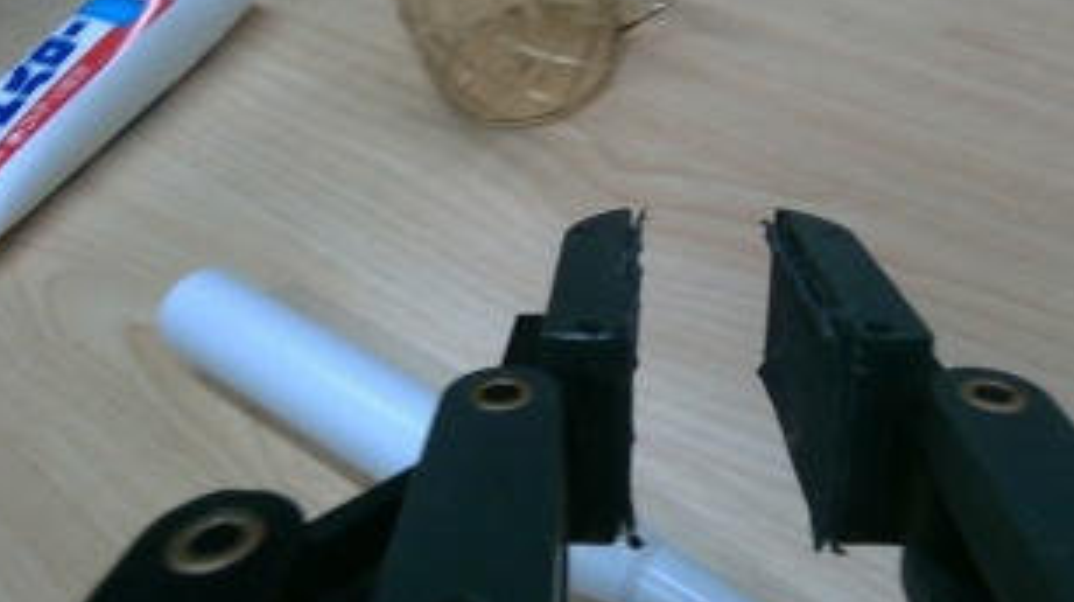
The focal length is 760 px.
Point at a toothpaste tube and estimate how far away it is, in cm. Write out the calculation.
Pixel: (152, 22)
Edges: (30, 57), (107, 143)
Apparent span = sqrt((107 - 30)**2 + (143 - 57)**2) = 115 px
Real span ~ 3.9 cm
Depth = focal length * real span / apparent span = 760 * 3.9 / 115 = 25.8 cm
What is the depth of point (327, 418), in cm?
18.8
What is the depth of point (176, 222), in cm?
25.7
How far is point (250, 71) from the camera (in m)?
0.302
